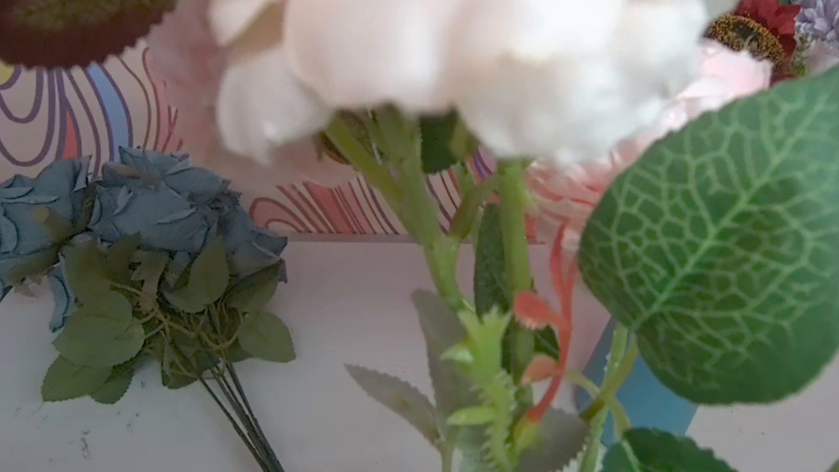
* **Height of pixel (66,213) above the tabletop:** 3.9 in
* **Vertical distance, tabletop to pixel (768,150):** 13.7 in
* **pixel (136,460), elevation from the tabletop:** 0.0 in
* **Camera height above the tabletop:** 14.4 in
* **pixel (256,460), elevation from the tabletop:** 0.0 in
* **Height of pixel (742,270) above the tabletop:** 13.1 in
